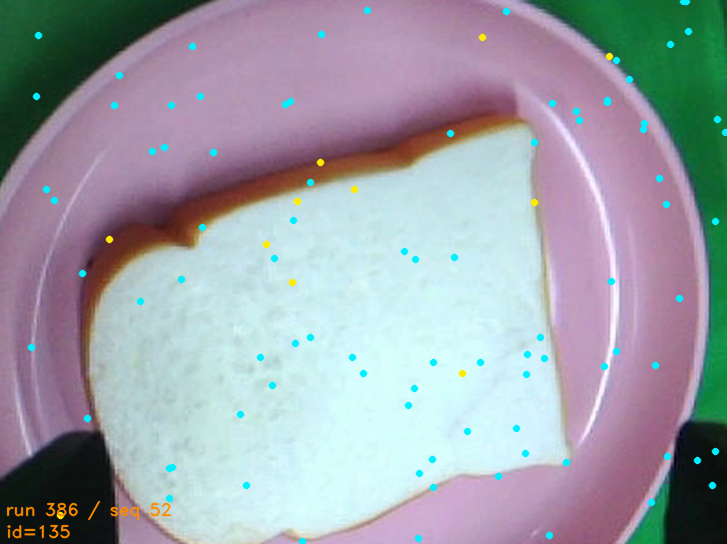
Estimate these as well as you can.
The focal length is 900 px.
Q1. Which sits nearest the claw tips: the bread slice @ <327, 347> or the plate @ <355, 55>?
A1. the bread slice

